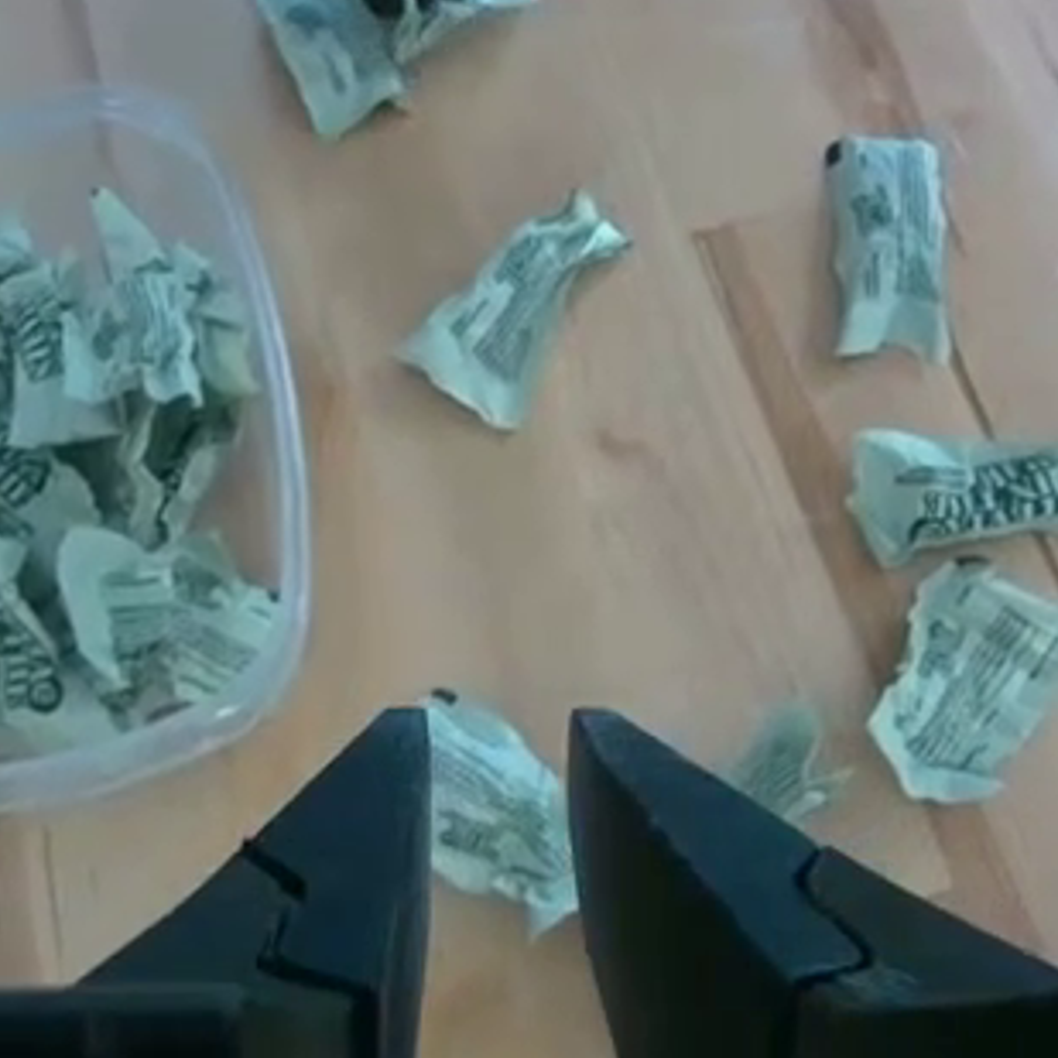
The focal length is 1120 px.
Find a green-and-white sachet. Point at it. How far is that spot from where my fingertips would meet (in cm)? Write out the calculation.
Where the fingertips would meet: at (523, 771), depth ≈ 10.9 cm
Green-and-white sachet: at (477, 347), depth ≈ 25.2 cm
Forward = object depth − fingertip depth = 25.2 − 10.9 = 14.3 cm
Right of the fingertips ≈ 0.4 cm
Down from the fingertips ≈ -7.1 cm
Straight-line distance = √(forward² + right² + down²) = √(14.3² + 0.4² + (-7.1)²) = 16.0 cm
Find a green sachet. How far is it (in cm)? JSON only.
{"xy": [950, 494], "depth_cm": 22.8}
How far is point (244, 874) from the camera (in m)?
0.072
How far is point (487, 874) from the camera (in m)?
0.214
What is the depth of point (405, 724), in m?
0.103
